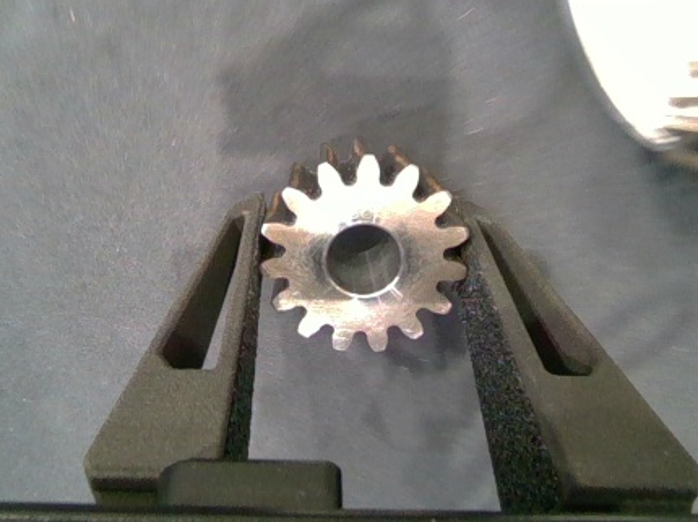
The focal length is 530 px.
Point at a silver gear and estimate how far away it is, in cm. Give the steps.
Location: (364, 265)
Endpoints: (332, 324), (403, 157)
Size in pixels = √((403 − 332)² + (324 − 157)²) = 181 px
Real size ≈ 3.8 cm
Distance from the camera = focal length × real size ÷ size in pixels = 530 × 3.8 ÷ 181 = 11.1 cm
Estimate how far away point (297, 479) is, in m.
0.061
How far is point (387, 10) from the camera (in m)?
0.140
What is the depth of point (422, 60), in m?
0.144
